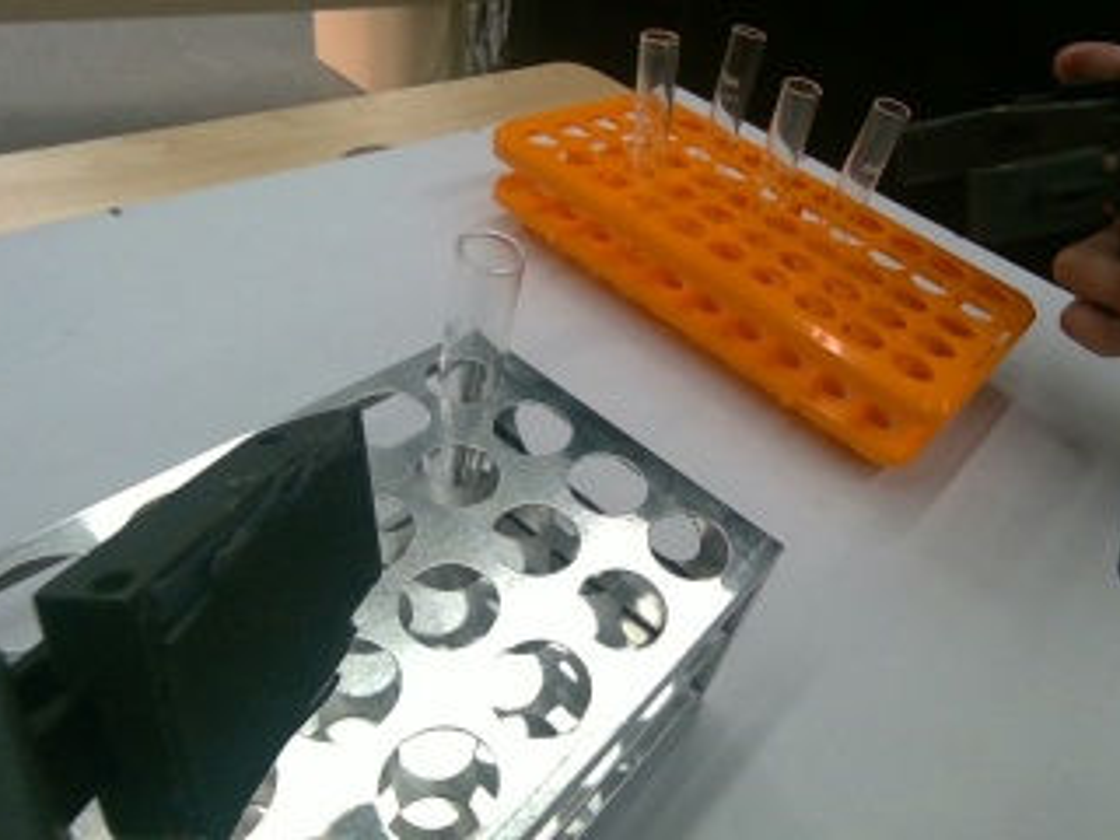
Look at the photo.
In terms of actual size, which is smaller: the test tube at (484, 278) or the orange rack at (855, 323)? test tube
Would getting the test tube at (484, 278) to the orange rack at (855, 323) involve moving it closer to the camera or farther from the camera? farther
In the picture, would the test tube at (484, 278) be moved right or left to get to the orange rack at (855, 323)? right
